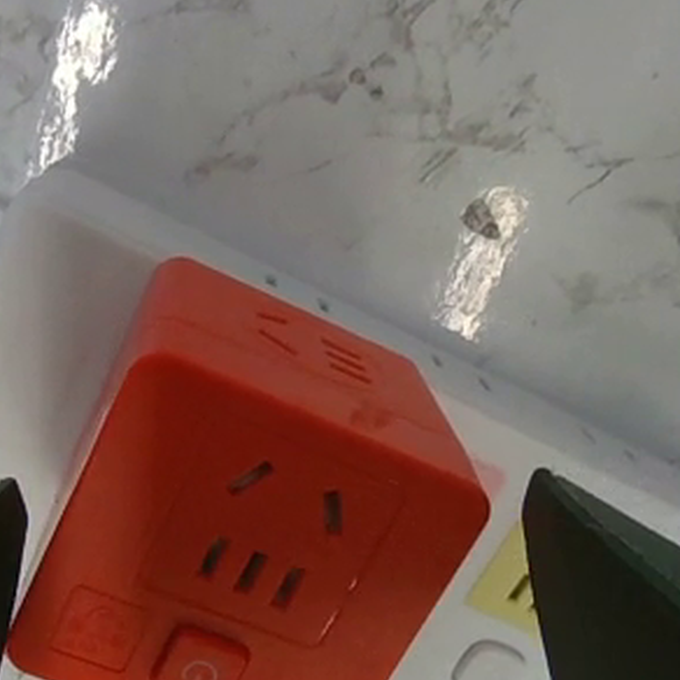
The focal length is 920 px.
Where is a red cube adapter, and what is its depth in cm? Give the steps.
Position in the image: (275, 511)
Opposite edges: (89, 458), (438, 595)
Size in the image = sqrt((438 - 89)**2 + (595 - 458)**2) = 375 px
Physical size ~ 5.7 cm
Depth = focal length * physical size / size in the image = 920 * 5.7 / 375 = 14.0 cm
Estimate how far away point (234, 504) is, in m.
0.134
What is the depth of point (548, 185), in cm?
20.9
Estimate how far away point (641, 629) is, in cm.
10.1
